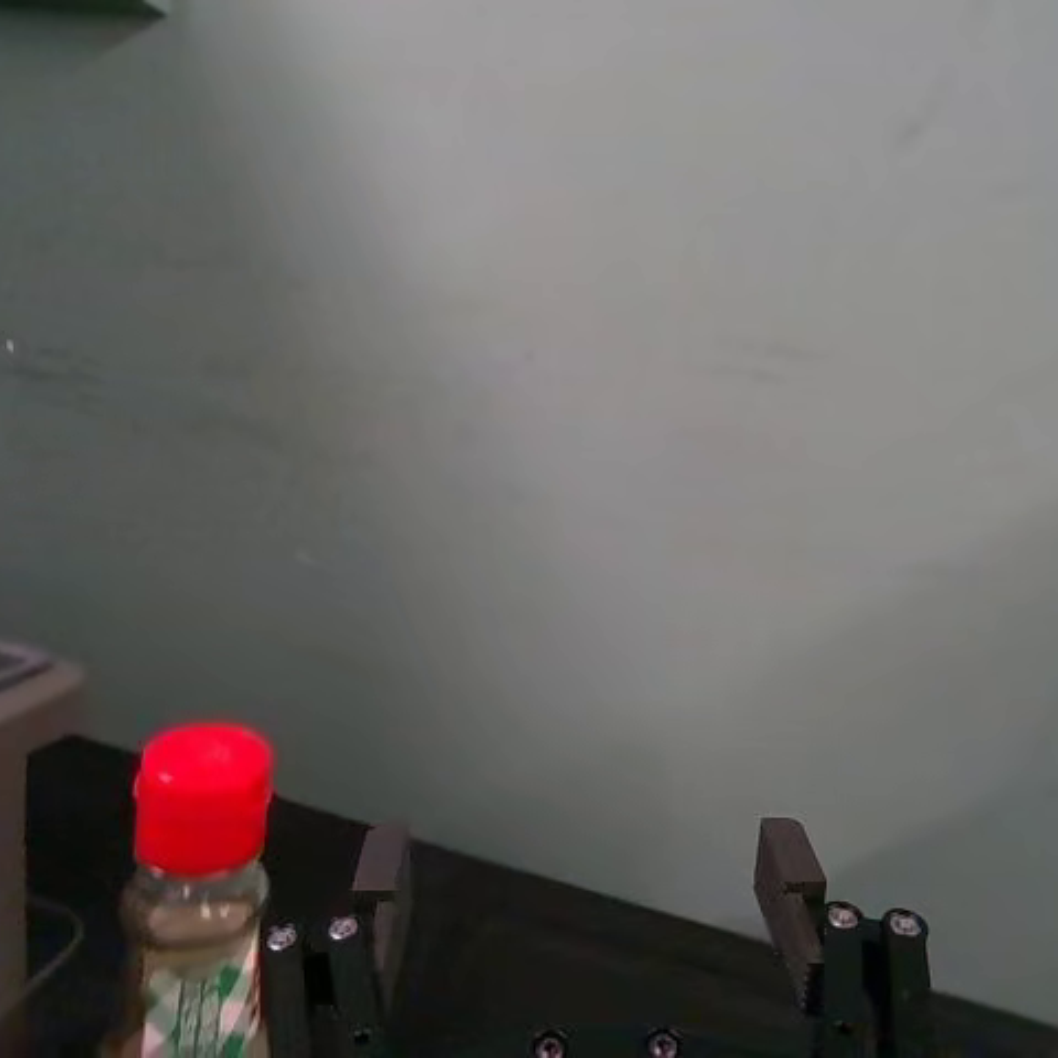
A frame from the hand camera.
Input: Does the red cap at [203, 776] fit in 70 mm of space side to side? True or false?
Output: True.
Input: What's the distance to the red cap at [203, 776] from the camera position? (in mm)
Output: 197
